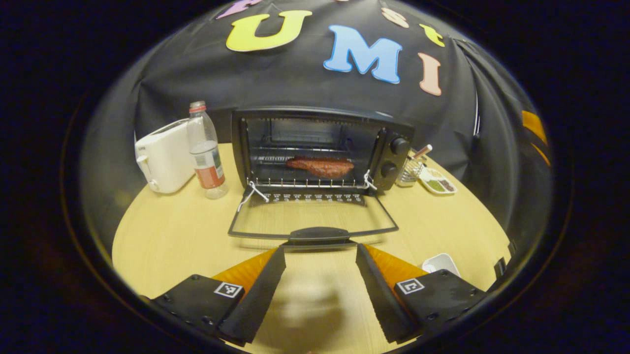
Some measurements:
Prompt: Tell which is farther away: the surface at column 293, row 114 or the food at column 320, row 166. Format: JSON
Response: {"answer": "food at column 320, row 166"}

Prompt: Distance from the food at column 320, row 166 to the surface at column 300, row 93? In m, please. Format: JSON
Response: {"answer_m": 0.402}

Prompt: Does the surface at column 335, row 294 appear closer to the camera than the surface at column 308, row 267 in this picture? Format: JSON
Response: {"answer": true}

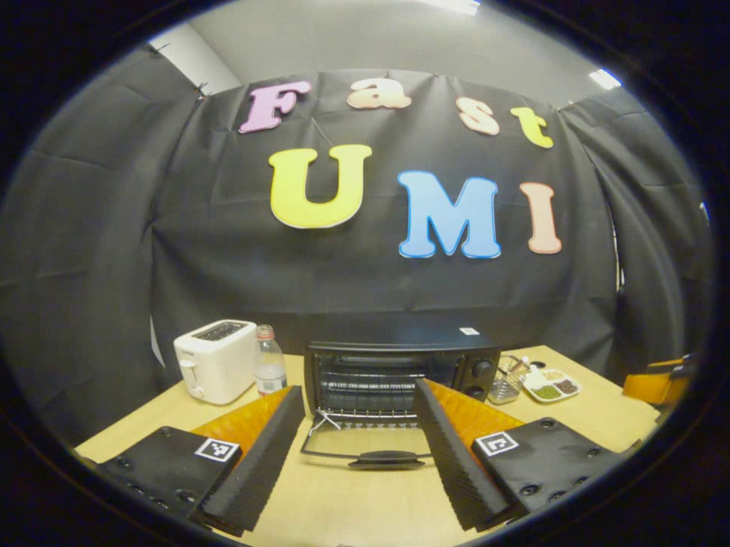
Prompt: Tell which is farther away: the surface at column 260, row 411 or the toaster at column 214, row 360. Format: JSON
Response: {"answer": "toaster at column 214, row 360"}

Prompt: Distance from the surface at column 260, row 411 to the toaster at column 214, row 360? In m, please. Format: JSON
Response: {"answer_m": 0.398}

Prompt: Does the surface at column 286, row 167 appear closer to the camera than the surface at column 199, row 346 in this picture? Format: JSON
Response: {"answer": false}

